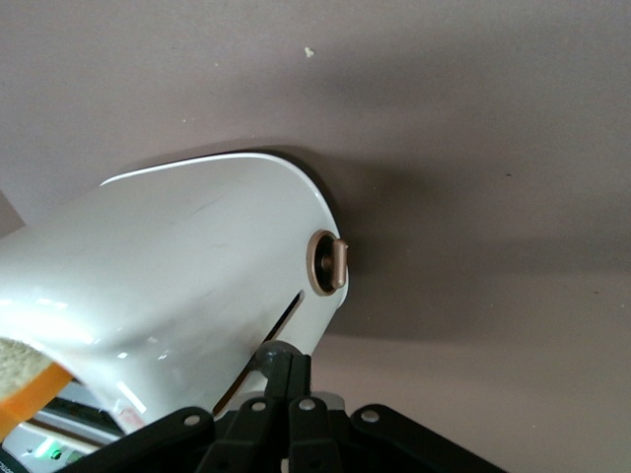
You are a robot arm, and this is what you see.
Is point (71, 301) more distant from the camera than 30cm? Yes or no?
no
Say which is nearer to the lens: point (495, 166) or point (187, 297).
point (187, 297)
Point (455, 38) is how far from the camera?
17.9cm
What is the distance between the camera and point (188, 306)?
14.9cm
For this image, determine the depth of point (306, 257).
21.4cm
